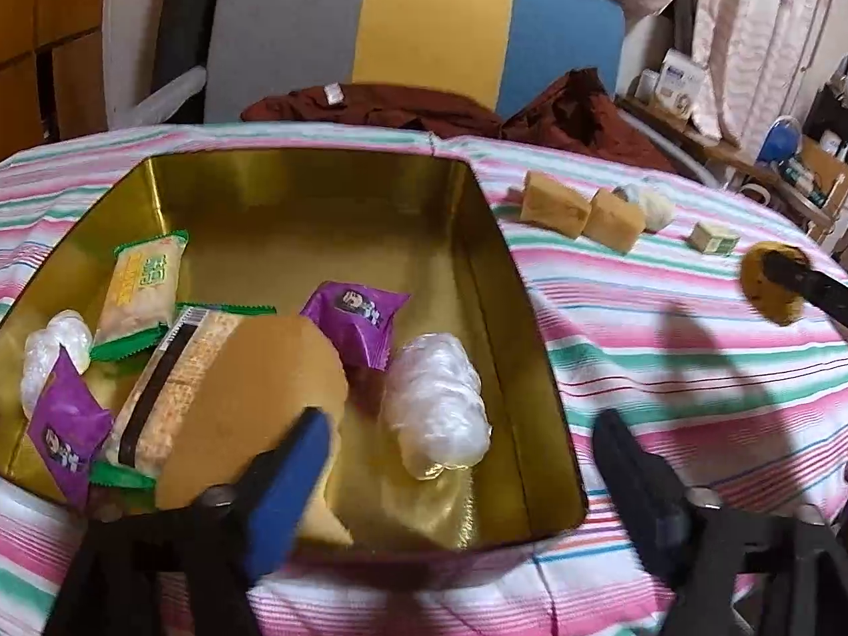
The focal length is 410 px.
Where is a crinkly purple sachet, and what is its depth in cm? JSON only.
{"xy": [355, 315], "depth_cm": 18.6}
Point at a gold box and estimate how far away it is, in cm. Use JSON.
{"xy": [278, 222], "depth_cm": 29.0}
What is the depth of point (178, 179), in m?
0.270
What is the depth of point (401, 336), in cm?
23.2
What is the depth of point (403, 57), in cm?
85.8
